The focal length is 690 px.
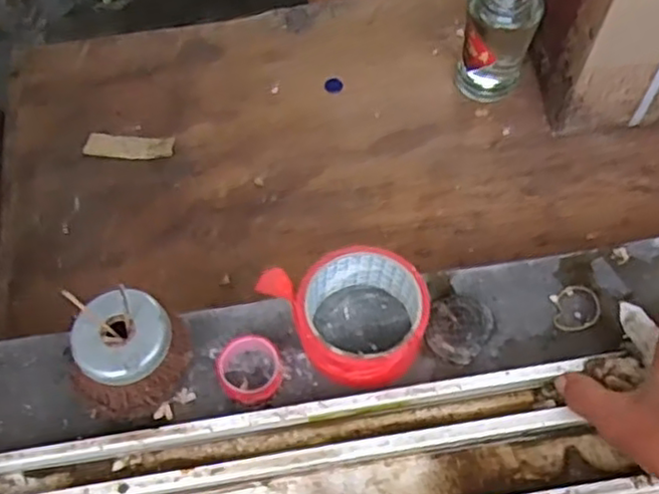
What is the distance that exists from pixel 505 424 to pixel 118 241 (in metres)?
0.518

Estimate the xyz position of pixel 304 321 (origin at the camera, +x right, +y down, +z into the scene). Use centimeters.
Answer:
(-1.7, 5.1, 46.9)

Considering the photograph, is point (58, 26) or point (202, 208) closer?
point (202, 208)

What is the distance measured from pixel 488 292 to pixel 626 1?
1.137 ft

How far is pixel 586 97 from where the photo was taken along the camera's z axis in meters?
0.800

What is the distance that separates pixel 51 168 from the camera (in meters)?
0.845

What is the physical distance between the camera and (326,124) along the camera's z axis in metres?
0.875

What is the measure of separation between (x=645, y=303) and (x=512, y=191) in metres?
0.311

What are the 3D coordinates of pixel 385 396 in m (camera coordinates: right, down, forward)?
(0.037, 0.099, 0.457)

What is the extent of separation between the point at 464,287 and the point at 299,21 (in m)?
0.568

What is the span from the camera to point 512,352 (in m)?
0.502

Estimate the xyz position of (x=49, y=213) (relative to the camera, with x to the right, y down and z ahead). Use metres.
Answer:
(-0.338, -0.041, 0.812)

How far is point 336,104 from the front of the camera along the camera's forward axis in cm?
88.9

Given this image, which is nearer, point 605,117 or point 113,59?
point 605,117

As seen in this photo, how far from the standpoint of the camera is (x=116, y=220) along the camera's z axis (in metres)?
0.813

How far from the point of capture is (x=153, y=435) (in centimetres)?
44.4

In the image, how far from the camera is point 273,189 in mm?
829

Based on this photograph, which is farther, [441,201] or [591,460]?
[441,201]

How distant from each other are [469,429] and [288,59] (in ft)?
2.033

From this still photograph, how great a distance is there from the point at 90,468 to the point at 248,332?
142 mm

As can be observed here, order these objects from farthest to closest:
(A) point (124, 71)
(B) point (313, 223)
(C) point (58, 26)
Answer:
(C) point (58, 26), (A) point (124, 71), (B) point (313, 223)

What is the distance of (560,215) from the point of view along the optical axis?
796 mm

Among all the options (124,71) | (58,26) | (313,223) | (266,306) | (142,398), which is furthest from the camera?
(58,26)
